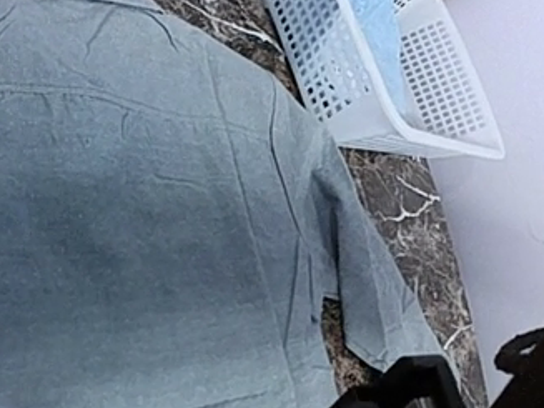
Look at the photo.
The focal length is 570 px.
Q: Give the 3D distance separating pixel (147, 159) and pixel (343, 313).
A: about 22 centimeters
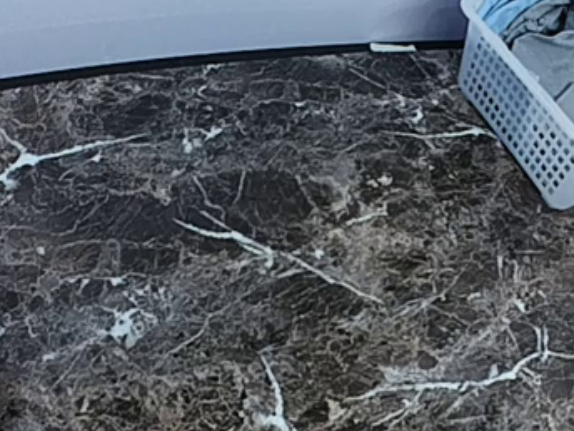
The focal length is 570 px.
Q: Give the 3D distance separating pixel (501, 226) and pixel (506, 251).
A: about 3 centimeters
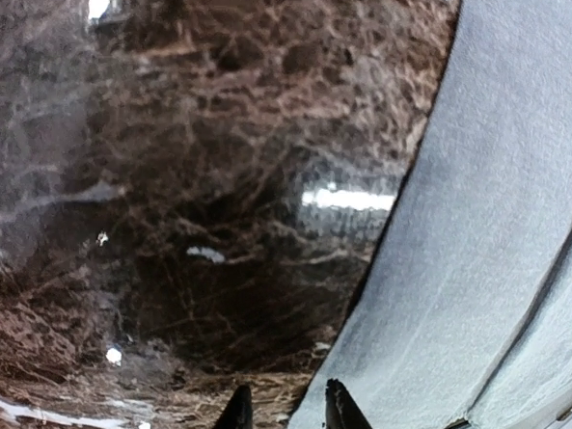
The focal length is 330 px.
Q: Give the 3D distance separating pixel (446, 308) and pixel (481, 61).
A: about 8 centimeters
